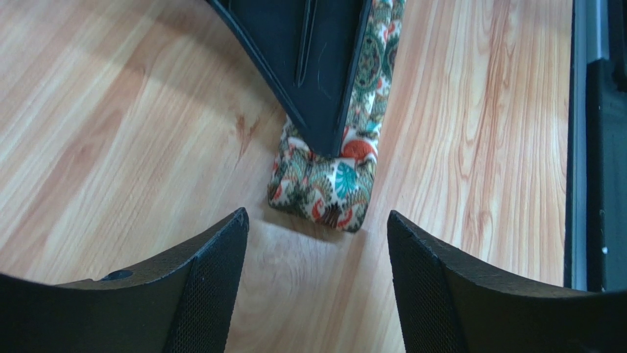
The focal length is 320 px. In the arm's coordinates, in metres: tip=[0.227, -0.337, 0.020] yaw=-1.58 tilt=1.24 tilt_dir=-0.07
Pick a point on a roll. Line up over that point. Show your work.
Roll: pixel (331, 184)
Where the gripper would land: (316, 220)
Gap right in the image ~ 0.006 m
Gap up in the image ~ 0.016 m
Image right, in the arm's axes = (cos(yaw), sin(yaw)) = (cos(-1.58), sin(-1.58)) = (-0.009, -1.000)
Image up, in the arm's axes = (-sin(yaw), cos(yaw)) = (1.000, -0.009)
Move = gap right * image right + gap up * image up = 0.006 * (-0.009, -1.000) + 0.016 * (1.000, -0.009) = (0.016, -0.006) m
Goal = tip + move = (0.227, -0.337) + (0.016, -0.006) = (0.243, -0.343) m
Length of the move = sqrt(0.016**2 + (-0.006)**2) = 0.017 m
Lined up before moving (within 0.02 m)? 0.017 < 0.02, so yes
